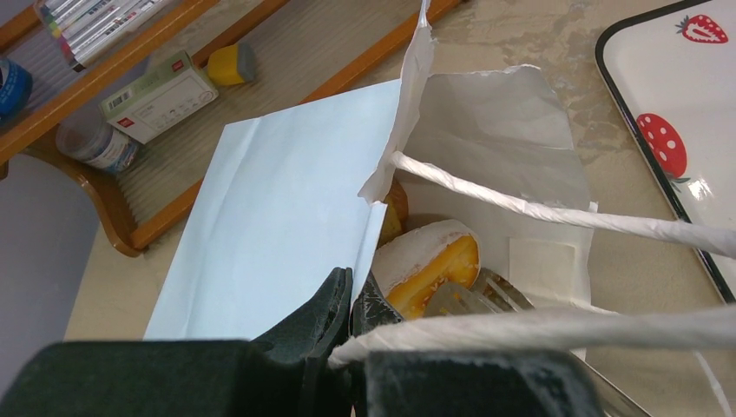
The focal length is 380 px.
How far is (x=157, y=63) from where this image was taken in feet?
1.372

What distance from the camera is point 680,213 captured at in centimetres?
30.7

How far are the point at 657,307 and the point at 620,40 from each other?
0.260 m

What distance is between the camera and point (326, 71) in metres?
0.444

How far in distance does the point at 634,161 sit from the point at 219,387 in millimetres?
405

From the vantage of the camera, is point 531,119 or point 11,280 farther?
point 11,280

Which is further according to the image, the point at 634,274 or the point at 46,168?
the point at 46,168

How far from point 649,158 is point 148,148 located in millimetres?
535

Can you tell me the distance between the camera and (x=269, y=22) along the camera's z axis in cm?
48.6

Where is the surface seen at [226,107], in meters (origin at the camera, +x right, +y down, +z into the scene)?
(-0.180, -0.129, 0.457)

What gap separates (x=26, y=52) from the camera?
1.099ft

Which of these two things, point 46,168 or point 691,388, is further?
point 46,168

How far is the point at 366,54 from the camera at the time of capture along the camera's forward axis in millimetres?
419

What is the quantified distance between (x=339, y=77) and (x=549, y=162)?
281 millimetres

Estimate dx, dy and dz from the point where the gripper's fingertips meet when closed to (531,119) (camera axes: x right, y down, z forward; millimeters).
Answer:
(86, -70, 37)

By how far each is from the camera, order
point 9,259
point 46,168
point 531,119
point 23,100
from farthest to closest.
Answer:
point 46,168 > point 9,259 > point 23,100 > point 531,119

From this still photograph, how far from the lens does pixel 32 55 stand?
332 millimetres

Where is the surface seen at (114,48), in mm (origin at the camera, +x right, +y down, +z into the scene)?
(-210, -133, 299)

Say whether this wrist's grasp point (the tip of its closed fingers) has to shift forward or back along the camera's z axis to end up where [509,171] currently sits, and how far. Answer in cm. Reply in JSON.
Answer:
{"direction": "forward", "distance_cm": 6.1}

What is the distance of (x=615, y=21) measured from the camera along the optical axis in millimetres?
390

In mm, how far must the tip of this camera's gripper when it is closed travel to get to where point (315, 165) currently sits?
91

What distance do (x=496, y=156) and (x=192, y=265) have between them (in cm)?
21.3

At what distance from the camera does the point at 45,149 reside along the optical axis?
0.387 metres

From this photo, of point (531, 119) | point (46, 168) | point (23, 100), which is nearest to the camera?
point (531, 119)

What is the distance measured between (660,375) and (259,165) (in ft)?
1.120

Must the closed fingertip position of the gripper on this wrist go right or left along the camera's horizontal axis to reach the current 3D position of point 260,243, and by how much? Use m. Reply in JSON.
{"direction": "left", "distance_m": 0.059}

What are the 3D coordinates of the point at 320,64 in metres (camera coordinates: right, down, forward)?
(-0.063, -0.178, 0.450)
